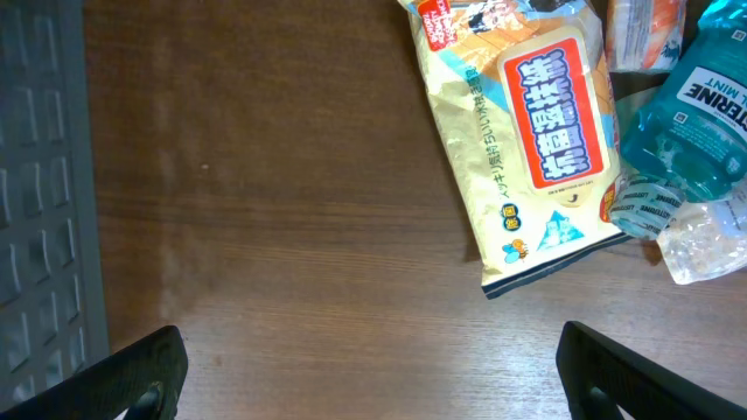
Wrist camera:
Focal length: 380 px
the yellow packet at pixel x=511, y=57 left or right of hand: right
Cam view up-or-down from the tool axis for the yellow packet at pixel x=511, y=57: up
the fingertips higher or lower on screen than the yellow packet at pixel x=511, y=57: lower
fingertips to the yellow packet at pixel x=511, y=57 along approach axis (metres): 0.182
